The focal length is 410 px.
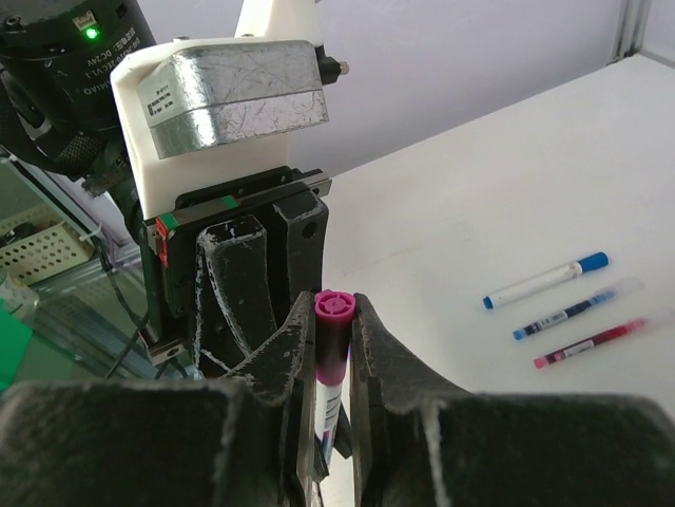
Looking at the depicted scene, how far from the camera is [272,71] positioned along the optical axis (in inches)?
4.14

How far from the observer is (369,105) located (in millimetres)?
717

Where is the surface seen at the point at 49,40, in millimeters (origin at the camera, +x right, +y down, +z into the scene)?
(-98, -72, 137)

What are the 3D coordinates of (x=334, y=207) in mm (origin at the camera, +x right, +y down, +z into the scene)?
(-10, -73, 662)

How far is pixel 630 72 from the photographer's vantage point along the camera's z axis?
0.677 m

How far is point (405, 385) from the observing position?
0.242 ft

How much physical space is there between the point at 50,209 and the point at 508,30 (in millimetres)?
919

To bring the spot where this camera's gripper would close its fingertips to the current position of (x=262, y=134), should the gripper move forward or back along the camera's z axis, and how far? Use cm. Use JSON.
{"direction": "back", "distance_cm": 4.5}

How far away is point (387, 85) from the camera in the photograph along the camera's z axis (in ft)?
2.297

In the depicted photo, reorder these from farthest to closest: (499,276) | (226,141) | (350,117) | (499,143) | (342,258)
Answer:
(350,117)
(499,143)
(342,258)
(499,276)
(226,141)

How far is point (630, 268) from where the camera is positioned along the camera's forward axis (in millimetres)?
450

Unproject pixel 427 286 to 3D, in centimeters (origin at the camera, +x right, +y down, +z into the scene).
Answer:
(10.7, 4.1, 51.1)

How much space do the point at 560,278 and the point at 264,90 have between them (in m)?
0.448

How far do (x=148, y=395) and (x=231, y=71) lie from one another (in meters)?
0.085

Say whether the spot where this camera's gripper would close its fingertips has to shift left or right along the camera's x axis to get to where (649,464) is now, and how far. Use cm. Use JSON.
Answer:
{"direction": "right", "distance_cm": 2.5}

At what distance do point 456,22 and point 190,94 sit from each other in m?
0.690

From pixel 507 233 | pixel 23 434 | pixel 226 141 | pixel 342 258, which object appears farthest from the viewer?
pixel 342 258

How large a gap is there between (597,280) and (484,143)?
300 millimetres

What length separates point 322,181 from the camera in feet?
0.593

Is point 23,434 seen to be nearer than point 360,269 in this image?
Yes

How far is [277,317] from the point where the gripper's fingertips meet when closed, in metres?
0.039

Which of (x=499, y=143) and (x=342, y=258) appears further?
(x=499, y=143)

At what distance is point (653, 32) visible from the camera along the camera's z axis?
0.699 meters

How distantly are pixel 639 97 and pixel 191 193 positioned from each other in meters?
0.739

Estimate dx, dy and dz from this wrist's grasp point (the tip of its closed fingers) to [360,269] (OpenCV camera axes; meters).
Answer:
(0.028, 0.005, 0.411)

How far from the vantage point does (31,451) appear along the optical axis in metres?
0.031

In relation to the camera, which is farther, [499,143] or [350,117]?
[350,117]
